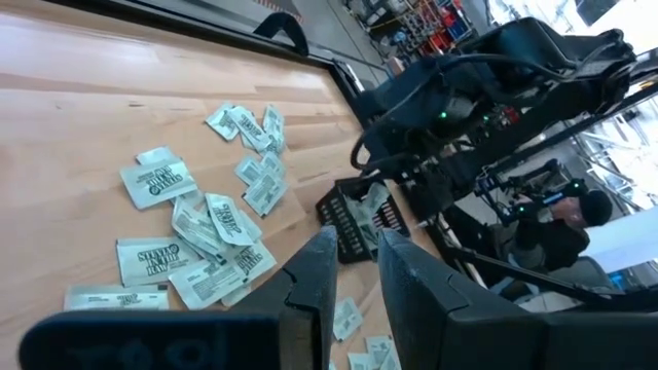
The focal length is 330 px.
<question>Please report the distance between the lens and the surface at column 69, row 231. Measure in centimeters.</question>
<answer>Roughly 21.8 centimeters.</answer>
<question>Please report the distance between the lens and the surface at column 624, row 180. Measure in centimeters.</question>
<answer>Roughly 355.0 centimeters.</answer>
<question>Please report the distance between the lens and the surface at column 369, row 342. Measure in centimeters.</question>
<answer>Roughly 39.8 centimeters.</answer>
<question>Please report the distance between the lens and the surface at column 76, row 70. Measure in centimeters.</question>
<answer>Roughly 28.2 centimeters.</answer>
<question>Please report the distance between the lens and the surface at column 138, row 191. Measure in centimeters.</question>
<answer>Roughly 26.7 centimeters.</answer>
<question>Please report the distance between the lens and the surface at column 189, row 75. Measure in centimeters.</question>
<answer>Roughly 39.1 centimeters.</answer>
